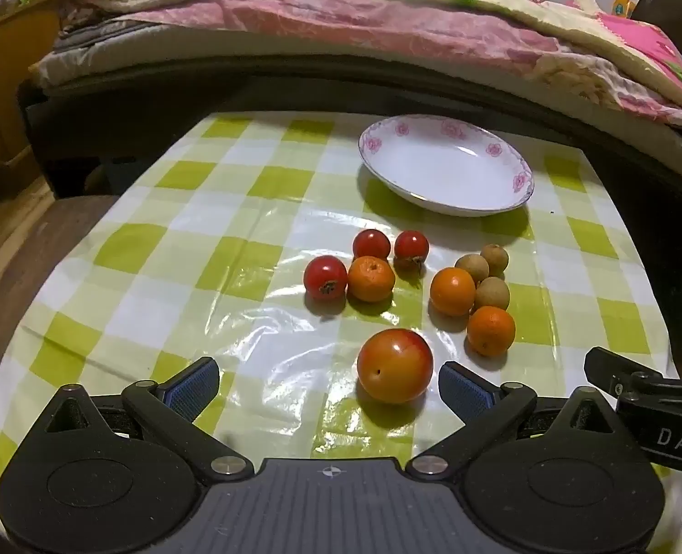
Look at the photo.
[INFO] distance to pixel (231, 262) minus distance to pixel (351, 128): -6 inches
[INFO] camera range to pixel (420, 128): 15 inches
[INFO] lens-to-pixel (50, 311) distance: 8 inches
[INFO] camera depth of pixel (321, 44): 14 inches
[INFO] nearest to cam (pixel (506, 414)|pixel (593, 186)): pixel (506, 414)
